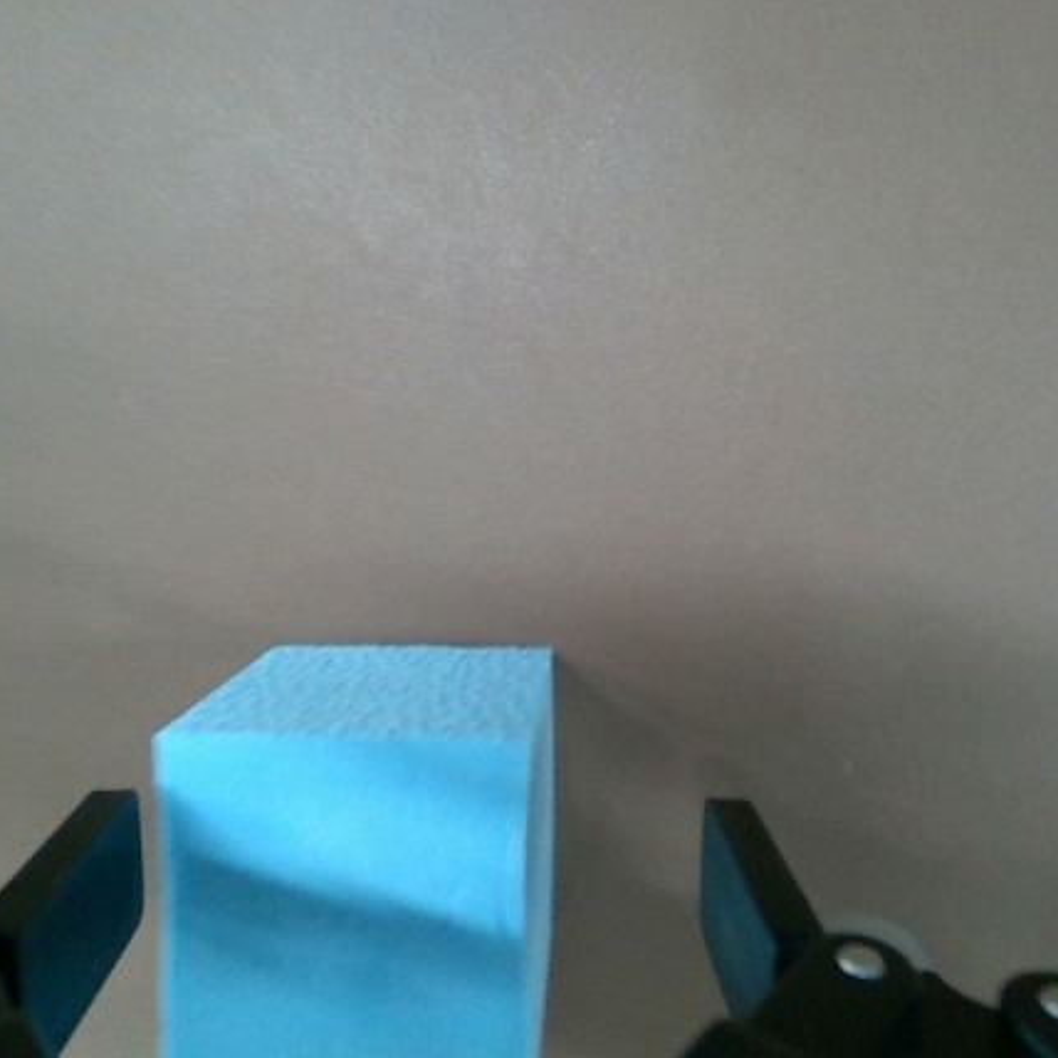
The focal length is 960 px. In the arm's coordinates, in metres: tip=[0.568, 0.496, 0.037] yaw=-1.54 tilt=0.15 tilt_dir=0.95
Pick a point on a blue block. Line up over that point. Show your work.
Blue block: at (357, 792)
Spot straight below the gripper: (430, 816)
Offset right in the image ≈ -0.005 m
Offset up in the image ≈ 0.015 m
Image right, in the arm's axes = (cos(yaw), sin(yaw)) = (cos(-1.54), sin(-1.54)) = (0.031, -1.000)
Image up, in the arm's axes = (-sin(yaw), cos(yaw)) = (1.000, 0.031)
Move = offset right × image right + offset up × image up = -0.005 × (0.031, -1.000) + 0.015 × (1.000, 0.031) = (0.015, 0.005) m
New position = tip + move = (0.568, 0.496) + (0.015, 0.005) = (0.583, 0.501) m
Distance to move = √(0.015² + 0.005²) = 0.016 m
Lined up to begin with (within 0.02 m)? 0.016 < 0.02, so yes
